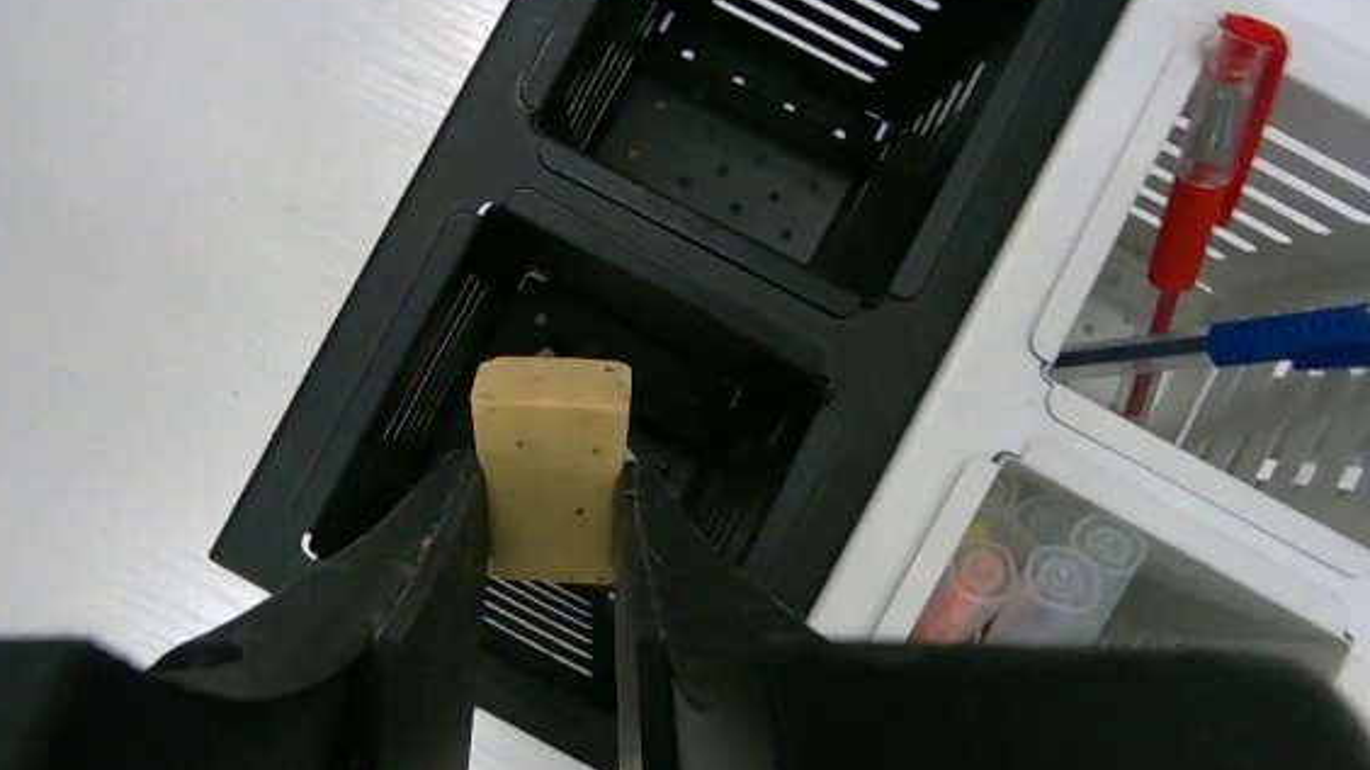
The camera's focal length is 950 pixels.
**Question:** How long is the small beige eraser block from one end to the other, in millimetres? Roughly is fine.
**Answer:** 34

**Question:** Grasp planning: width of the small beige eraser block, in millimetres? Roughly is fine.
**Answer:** 20

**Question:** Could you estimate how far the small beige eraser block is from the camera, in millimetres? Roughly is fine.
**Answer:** 135

